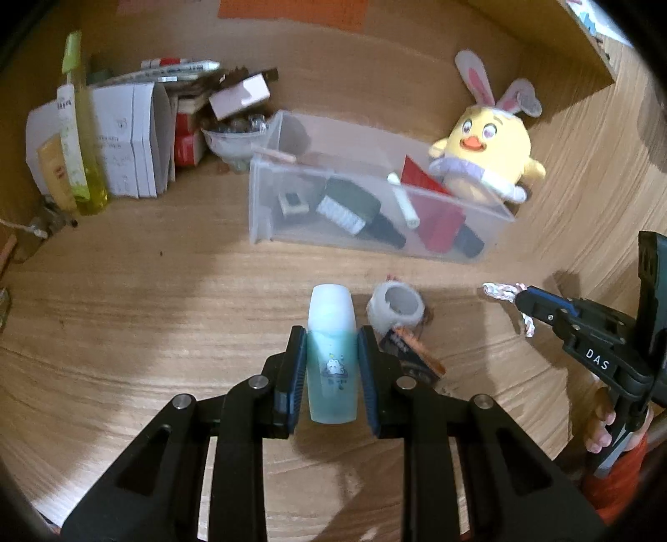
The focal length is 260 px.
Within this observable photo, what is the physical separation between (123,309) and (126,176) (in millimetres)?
164

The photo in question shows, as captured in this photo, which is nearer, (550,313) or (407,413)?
(407,413)

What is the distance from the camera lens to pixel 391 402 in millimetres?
68

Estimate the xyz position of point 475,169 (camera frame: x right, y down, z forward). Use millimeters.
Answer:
(203, -142, 303)

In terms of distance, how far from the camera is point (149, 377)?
0.120 meters

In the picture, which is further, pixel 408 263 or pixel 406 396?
pixel 408 263

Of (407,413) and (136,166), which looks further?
(136,166)

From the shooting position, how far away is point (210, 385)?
13.1 cm

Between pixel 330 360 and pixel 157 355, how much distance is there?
4.61 inches

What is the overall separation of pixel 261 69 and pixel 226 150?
5.74 inches

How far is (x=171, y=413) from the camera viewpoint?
5.5 cm

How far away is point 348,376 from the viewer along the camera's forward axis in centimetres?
10.9

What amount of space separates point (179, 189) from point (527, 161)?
1.582 ft

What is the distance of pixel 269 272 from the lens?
0.201m

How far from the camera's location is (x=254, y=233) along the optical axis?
0.209 m

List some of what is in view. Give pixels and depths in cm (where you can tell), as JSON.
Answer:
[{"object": "yellow chick plush", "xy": [487, 154], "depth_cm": 30.1}, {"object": "white tape roll", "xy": [396, 308]}, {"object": "pale blue bottle", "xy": [332, 358], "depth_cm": 10.9}, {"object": "yellow-green bottle", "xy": [81, 137]}, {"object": "clear plastic bin", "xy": [375, 196]}, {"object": "small dark packet", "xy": [410, 354], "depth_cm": 15.0}]

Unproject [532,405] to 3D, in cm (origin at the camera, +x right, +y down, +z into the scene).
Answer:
(18.1, 12.4, 15.3)

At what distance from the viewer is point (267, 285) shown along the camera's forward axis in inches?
7.52
